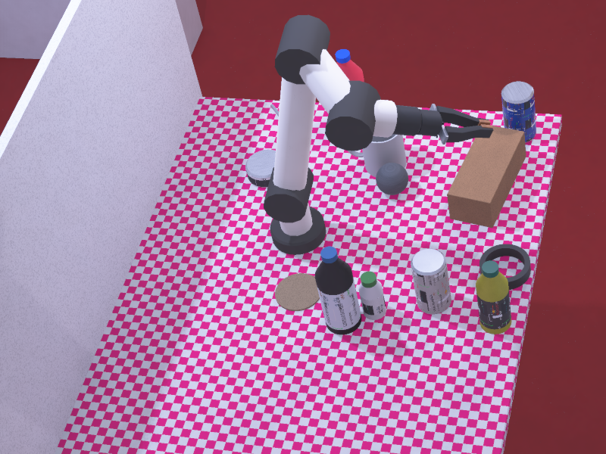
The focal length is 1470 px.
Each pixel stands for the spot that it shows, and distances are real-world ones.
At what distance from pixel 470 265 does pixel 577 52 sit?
1.787 meters

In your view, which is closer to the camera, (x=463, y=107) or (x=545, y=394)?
(x=545, y=394)

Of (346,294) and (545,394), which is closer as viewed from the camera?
(346,294)

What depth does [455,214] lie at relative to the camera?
2938mm

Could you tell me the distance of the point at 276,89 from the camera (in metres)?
4.573

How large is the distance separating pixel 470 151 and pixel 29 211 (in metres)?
0.921

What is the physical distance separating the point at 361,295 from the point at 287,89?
1.374 feet

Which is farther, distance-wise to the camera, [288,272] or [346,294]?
[288,272]

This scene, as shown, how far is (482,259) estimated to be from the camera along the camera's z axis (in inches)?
111.79

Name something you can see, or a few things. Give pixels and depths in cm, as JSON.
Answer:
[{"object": "can", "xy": [431, 281], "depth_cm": 272.3}, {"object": "coaster", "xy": [297, 292], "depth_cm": 288.5}]

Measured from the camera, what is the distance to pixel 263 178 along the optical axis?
3076 mm

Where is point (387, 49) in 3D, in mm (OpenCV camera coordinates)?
(265, -557, 4617)

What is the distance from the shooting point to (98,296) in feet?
9.393

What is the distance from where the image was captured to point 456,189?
2.907 m

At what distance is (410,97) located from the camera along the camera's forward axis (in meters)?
4.453

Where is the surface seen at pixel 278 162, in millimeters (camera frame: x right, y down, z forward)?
(-47, -123, 2806)

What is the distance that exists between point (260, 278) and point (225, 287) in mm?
72

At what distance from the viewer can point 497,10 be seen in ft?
15.290
